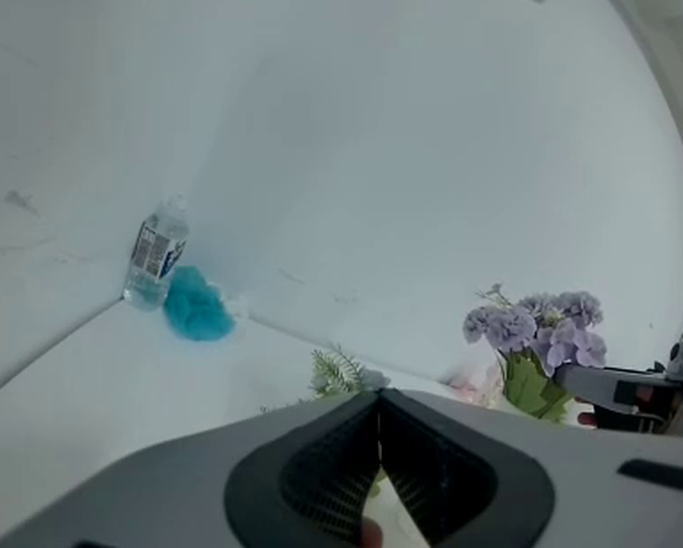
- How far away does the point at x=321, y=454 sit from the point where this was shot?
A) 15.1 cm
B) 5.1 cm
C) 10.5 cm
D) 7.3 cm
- D
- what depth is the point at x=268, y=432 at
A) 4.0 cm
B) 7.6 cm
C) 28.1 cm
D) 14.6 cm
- B
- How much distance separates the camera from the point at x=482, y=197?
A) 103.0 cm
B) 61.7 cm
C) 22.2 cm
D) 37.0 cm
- B
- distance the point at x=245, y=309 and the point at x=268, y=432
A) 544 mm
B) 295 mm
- A
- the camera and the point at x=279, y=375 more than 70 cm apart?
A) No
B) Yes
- A
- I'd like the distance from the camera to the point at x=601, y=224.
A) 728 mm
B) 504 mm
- A
